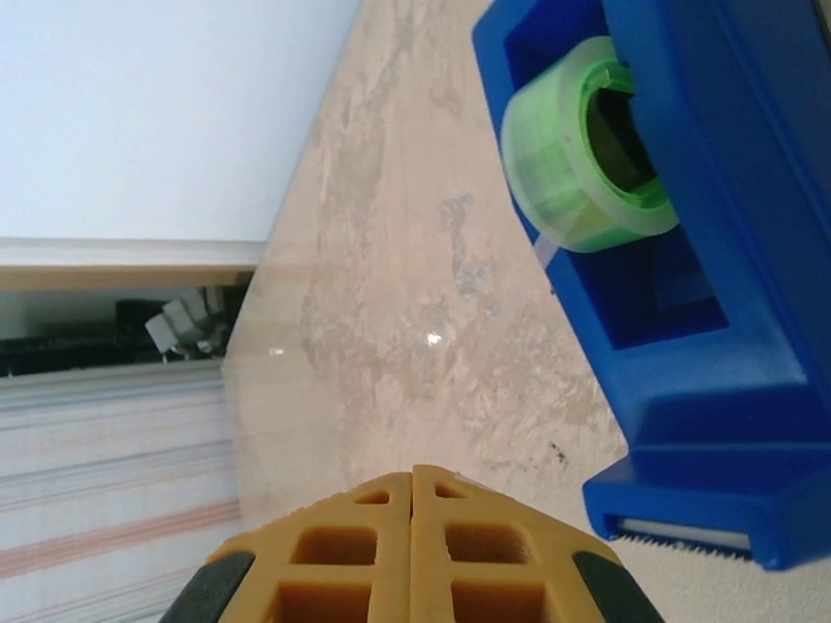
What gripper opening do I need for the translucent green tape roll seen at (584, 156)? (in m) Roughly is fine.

0.03 metres

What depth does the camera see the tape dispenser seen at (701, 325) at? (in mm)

112 millimetres

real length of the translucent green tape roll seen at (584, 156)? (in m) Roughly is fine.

0.04 metres

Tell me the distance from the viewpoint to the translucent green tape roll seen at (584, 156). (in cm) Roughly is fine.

10 centimetres

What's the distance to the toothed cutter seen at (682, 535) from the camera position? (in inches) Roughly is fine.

4 inches

